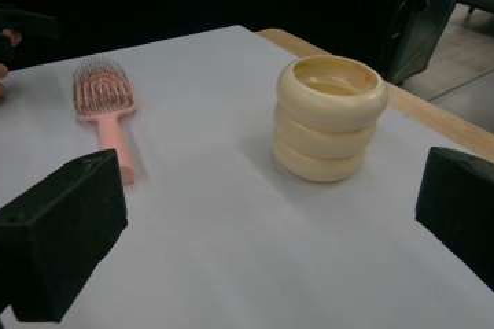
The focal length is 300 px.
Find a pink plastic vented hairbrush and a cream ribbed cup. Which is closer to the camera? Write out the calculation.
Pink plastic vented hairbrush: pixel (104, 102), depth: about 36.4 cm
Cream ribbed cup: pixel (313, 93), depth: about 24.9 cm
Compare the depths: 24.9 < 36.4
Closer to the camera: cream ribbed cup
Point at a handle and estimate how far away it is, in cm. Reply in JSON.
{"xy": [111, 140], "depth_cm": 30.5}
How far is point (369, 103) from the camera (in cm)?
24.9
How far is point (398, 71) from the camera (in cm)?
162.2
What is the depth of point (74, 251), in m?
0.067
